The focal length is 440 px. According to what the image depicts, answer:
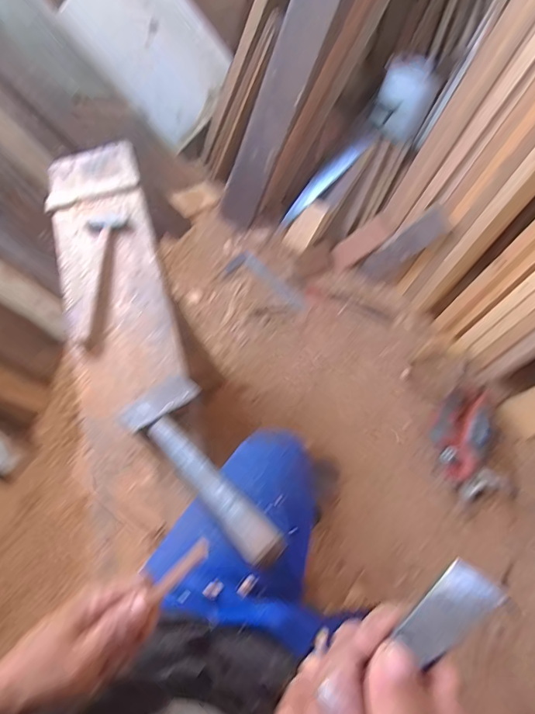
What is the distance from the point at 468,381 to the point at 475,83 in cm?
76.3

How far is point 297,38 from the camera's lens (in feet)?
3.78

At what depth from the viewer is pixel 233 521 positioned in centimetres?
51.3

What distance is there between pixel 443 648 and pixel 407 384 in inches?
46.46

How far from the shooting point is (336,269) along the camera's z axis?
58.25 inches

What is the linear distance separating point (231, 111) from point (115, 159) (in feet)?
2.45

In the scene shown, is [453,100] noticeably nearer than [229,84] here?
Yes

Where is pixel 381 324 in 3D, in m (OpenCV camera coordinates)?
(0.374, -0.105, 1.438)

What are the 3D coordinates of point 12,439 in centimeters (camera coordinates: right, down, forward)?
(-60.8, 19.7, 105.1)

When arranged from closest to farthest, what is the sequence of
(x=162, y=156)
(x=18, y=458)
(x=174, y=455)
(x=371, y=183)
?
1. (x=174, y=455)
2. (x=18, y=458)
3. (x=371, y=183)
4. (x=162, y=156)

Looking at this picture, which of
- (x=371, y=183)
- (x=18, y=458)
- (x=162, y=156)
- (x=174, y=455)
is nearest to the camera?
(x=174, y=455)

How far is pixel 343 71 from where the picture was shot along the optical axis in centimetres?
127.4

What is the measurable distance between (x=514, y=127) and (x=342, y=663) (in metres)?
1.17

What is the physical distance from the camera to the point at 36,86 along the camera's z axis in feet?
4.05

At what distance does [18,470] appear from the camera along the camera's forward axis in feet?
3.45

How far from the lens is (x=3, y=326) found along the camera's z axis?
1.07 metres

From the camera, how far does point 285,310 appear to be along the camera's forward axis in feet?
4.75

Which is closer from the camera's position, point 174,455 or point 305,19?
point 174,455

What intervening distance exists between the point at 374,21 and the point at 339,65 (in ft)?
0.43

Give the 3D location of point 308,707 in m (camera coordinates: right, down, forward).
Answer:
(0.020, 0.171, 0.215)

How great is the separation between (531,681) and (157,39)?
2049 mm

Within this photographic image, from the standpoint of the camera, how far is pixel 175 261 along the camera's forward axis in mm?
1490

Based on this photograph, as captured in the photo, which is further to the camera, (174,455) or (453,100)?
(453,100)
